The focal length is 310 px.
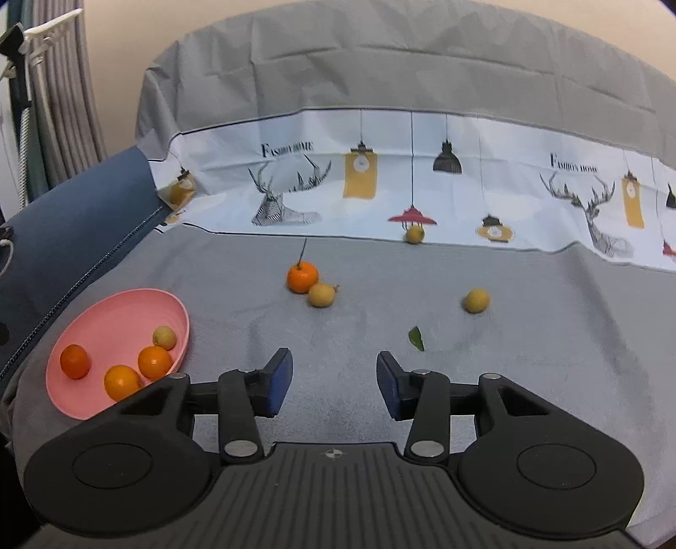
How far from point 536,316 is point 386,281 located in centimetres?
19.4

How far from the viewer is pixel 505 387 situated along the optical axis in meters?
0.079

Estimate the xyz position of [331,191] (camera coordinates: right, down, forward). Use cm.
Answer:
(-0.6, -17.5, 59.3)

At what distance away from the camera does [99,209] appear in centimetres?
42.0

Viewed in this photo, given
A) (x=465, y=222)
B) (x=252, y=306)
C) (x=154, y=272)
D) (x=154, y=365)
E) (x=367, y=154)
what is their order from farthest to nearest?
1. (x=367, y=154)
2. (x=465, y=222)
3. (x=154, y=272)
4. (x=252, y=306)
5. (x=154, y=365)

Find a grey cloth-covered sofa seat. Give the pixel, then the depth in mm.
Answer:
[528,338], 293 mm

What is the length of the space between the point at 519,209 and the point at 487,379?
0.541 m

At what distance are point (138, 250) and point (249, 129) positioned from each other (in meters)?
0.330

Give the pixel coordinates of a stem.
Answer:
(301, 255)

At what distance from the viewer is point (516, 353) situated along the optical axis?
0.281 meters

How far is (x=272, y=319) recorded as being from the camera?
35.4 cm

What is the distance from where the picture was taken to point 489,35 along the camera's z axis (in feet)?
1.448

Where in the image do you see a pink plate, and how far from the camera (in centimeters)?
(114, 321), 33.8 centimeters

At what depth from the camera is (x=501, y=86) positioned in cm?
48.7

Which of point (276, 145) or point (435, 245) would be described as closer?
point (435, 245)

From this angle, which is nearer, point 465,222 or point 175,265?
point 175,265

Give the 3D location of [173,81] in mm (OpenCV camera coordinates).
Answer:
(-367, -461, 544)

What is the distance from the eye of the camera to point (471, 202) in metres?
0.529

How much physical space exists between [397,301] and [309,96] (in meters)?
0.443

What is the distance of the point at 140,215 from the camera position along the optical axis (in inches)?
20.62
